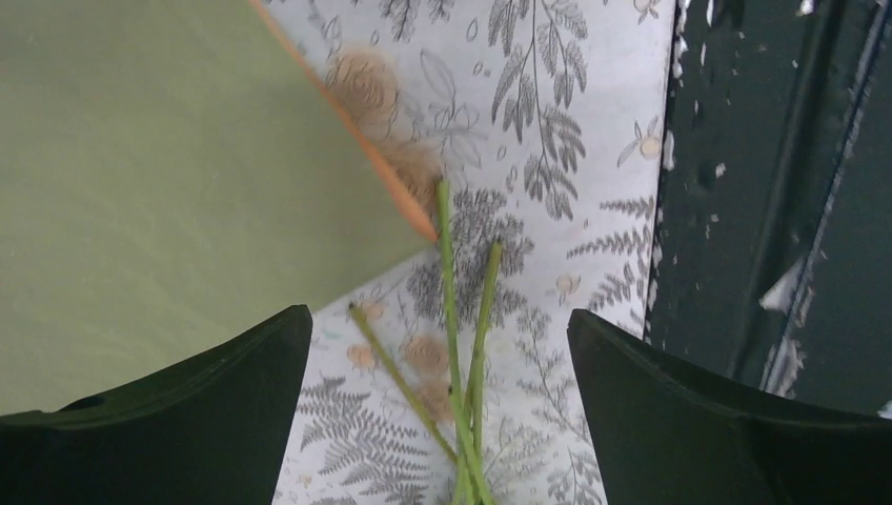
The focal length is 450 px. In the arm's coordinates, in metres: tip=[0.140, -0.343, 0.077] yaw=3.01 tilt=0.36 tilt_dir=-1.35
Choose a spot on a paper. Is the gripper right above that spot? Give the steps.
Paper: at (530, 76)
Spot straight below the gripper: (462, 223)
Gap right in the picture ≈ 0.025 m
Gap up in the picture ≈ 0.065 m
Picture right, in the arm's axes = (cos(yaw), sin(yaw)) = (cos(3.01), sin(3.01)) = (-0.991, 0.131)
Picture up, in the arm's axes = (-sin(yaw), cos(yaw)) = (-0.131, -0.991)
Move = gap right * picture right + gap up * picture up = 0.025 * (-0.991, 0.131) + 0.065 * (-0.131, -0.991) = (-0.033, -0.061) m
New position = tip + move = (0.140, -0.343) + (-0.033, -0.061) = (0.107, -0.404) m
Distance to move = sqrt((-0.033)^2 + (-0.061)^2) = 0.069 m
Lined up (within 0.02 m)? 0.069 >= 0.02, so no
